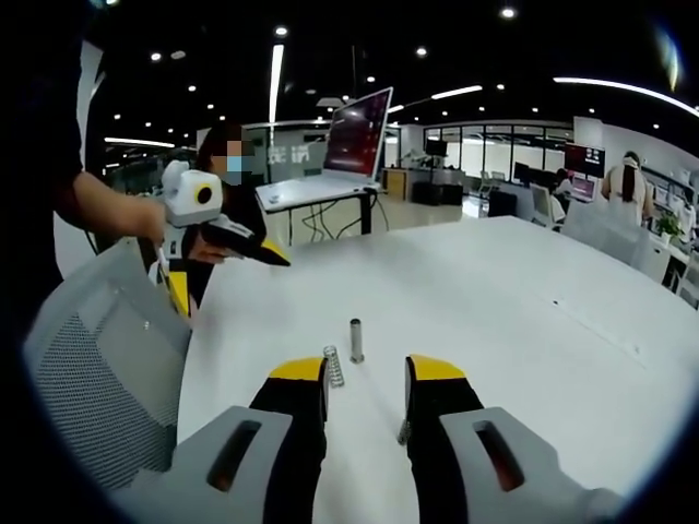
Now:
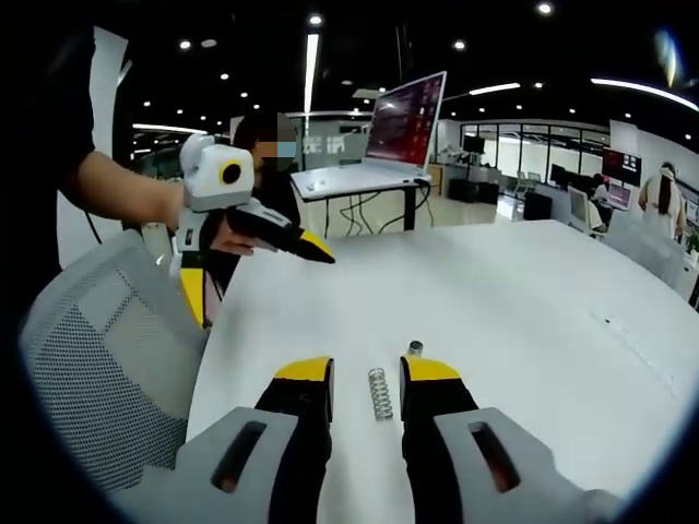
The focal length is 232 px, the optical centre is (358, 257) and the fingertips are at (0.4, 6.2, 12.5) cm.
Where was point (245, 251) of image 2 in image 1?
[217, 260]
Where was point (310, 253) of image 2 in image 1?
[271, 259]
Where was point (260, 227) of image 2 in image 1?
[229, 239]
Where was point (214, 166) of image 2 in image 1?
[190, 189]
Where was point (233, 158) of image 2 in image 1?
[205, 182]
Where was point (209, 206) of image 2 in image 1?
[187, 222]
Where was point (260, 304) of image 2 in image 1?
[235, 308]
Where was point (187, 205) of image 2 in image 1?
[169, 221]
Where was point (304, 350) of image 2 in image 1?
[281, 349]
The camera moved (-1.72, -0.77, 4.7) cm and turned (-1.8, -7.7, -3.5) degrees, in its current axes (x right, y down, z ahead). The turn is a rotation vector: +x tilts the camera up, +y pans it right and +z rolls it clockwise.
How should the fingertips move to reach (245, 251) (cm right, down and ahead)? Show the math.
Match in image 1: (217, 260)
Lens distortion: too large to triangulate
Depth by eye ≈ 29.2 cm
Right of the camera ≈ -15.6 cm
Down from the camera ≈ -0.7 cm
Offset = (right, down, depth) − fingertips = (-15.6, -0.7, 29.2) − (0.4, 6.2, 12.5) = (-16.0, -6.9, 16.7) cm
Between the fingers? no
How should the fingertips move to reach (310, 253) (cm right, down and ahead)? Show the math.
Match in image 1: (271, 259)
Lens distortion: small
Without the rotation = (271, 259) rotated by (1.8, 7.7, 3.5) degrees = (305, 248)
Disparity in x = 305 − 310 = -5 px, too small to triangulate
Depth by eye ≈ 26.0 cm
Right of the camera = (x − centre x) × depth / focal length = (310 − 358) × 26.0 / 232 = -5.4 cm
Down from the camera = (y − centre y) × depth / focal length = (253 − 257) × 26.0 / 232 = -0.4 cm
Offset = (right, down, depth) − fingertips = (-5.4, -0.4, 26.0) − (0.4, 6.2, 12.5) = (-5.8, -6.6, 13.5) cm
Between the fingers? no
